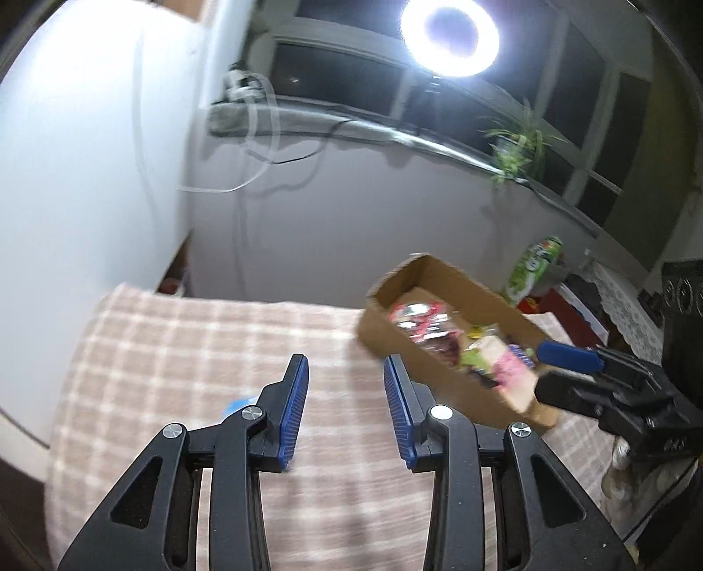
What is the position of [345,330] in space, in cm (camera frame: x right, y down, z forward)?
(-0.2, 4.5, 32.0)

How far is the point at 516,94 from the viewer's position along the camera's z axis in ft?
3.424

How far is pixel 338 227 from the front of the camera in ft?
2.281

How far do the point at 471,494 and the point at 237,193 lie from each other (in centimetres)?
68.2

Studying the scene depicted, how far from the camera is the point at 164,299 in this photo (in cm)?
27.6

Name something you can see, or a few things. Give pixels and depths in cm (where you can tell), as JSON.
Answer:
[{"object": "green leafy plant", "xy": [519, 145], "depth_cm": 56.3}, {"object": "plain white wall", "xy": [307, 211], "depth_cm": 65.2}, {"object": "tall green-and-white packet", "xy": [533, 268], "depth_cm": 81.9}, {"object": "dark window", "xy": [343, 79]}, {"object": "big white cupboard", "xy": [88, 153]}, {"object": "bright round ring lamp", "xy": [450, 37]}]

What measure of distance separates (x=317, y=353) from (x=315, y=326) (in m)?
0.038

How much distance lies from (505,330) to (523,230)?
2.107 ft

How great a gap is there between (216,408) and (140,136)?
0.395m

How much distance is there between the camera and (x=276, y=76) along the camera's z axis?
94.9 centimetres

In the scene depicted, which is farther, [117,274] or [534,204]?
[534,204]

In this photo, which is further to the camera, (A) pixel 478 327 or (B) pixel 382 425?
(A) pixel 478 327

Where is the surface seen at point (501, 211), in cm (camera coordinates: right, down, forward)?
(48.8, -25.6, 72.6)

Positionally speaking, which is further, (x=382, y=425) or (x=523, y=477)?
(x=382, y=425)

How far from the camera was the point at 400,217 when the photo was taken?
0.699m

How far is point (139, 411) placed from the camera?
17.5 cm

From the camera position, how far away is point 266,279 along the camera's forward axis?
2.518ft

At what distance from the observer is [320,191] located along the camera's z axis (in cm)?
62.3
